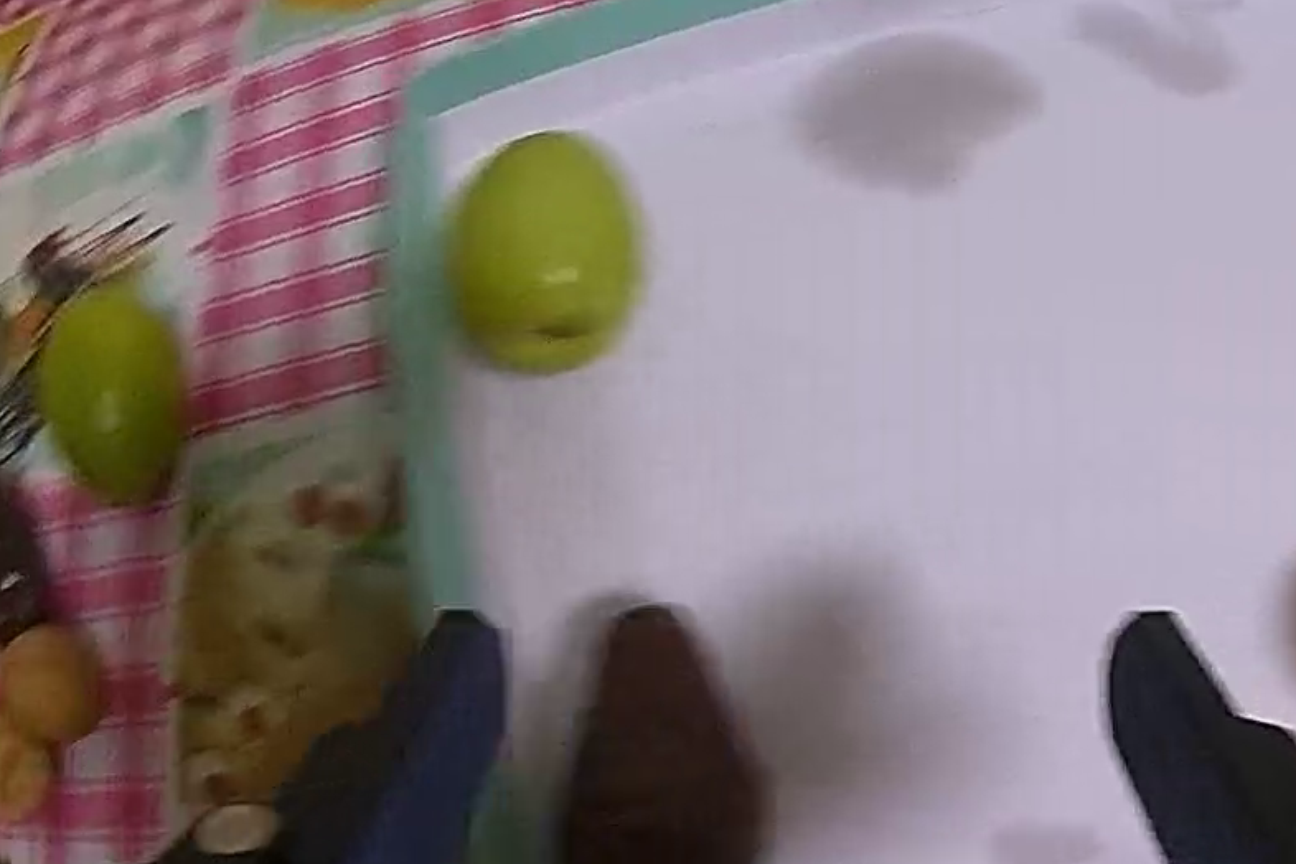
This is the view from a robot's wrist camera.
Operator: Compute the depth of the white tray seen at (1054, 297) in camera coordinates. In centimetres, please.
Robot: Roughly 20.3 centimetres from the viewpoint.
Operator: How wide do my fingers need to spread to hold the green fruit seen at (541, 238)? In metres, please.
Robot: I'd put it at 0.037 metres.
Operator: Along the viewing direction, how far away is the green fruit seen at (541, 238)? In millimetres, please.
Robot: Estimated at 180 millimetres.
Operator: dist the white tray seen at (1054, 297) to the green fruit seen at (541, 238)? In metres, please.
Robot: It's about 0.102 metres.
